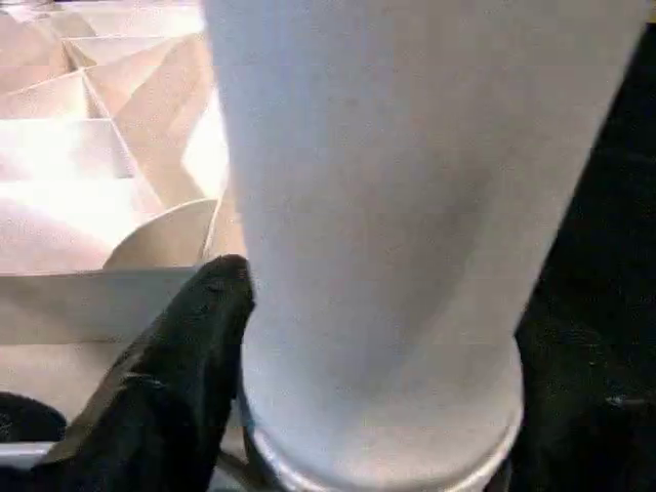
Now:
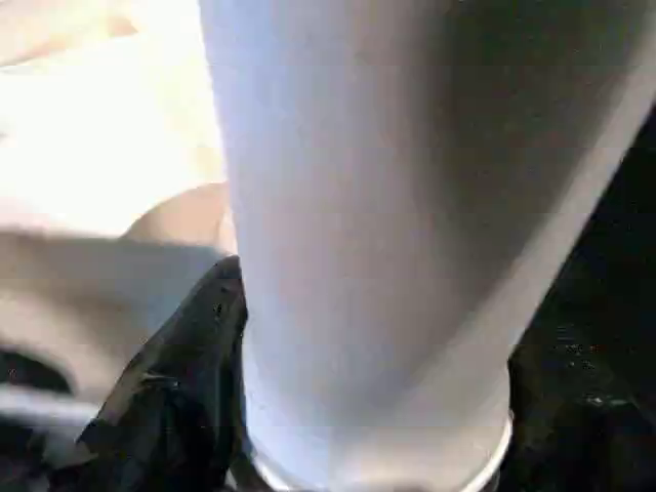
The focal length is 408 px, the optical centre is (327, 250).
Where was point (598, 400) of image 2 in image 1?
on the gripper
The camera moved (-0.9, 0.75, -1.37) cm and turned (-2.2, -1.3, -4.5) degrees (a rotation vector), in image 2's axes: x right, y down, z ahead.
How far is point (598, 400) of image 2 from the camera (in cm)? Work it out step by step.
Match in image 1: it moves with the camera, so can't triangulate
Estimated depth ≈ 6.6 cm
